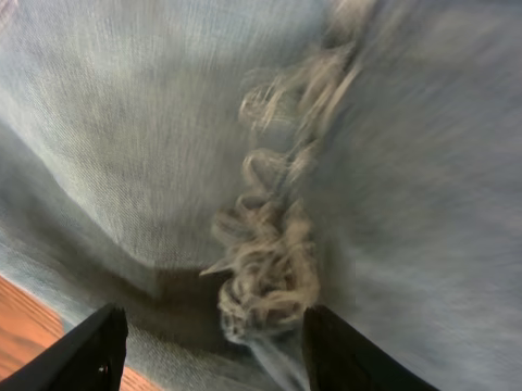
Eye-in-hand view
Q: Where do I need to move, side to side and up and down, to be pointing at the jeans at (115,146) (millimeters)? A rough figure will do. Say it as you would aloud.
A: left by forty millimetres and up by twenty-nine millimetres
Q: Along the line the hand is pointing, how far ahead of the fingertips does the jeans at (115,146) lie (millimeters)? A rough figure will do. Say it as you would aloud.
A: sixty-six millimetres
